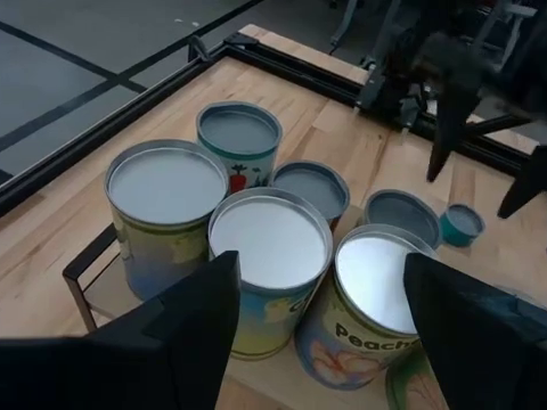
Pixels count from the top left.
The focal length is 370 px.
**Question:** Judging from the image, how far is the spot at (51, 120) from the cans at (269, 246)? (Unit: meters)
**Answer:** 2.126 m

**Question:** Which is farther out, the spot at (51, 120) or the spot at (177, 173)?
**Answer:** the spot at (51, 120)

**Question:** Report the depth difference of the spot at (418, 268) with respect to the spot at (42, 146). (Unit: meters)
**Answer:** -1.709 m

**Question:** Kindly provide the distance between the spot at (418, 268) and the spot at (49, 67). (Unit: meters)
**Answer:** 2.641 m

